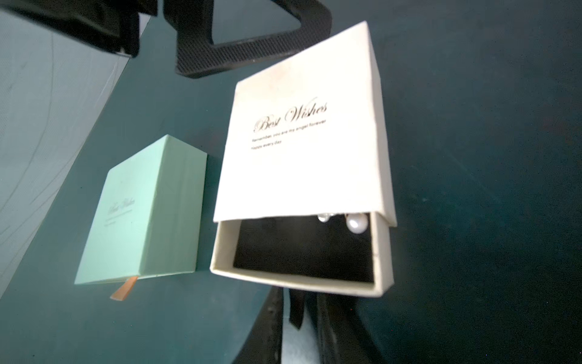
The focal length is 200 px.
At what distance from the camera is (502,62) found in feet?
0.32

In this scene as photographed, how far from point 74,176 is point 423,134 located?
1.796 ft

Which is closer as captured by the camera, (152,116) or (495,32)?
(495,32)

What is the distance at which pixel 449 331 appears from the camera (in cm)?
7.7

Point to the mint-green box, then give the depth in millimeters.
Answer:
(148, 208), 139 millimeters

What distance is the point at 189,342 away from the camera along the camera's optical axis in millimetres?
133

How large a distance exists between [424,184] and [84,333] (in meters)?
0.31

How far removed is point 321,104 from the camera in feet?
0.31

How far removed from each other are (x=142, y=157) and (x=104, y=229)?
60 mm

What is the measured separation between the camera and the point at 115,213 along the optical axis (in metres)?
0.16

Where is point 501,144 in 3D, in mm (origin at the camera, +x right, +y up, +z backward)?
(89, 14, -87)

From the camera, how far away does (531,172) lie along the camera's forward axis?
80 millimetres

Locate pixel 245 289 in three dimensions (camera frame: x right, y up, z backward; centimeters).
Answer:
(-2.9, -6.3, -12.5)

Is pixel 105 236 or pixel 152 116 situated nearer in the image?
pixel 105 236

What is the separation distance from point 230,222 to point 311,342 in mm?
67

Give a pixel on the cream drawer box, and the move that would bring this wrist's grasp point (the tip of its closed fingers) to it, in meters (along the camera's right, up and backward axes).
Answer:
(302,151), offset (0.004, 0.062, 0.005)

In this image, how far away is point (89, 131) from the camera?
42.8 centimetres

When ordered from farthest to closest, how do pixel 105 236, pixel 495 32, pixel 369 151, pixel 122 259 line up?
pixel 105 236 > pixel 122 259 > pixel 495 32 > pixel 369 151

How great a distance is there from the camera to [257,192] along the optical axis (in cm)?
9.5
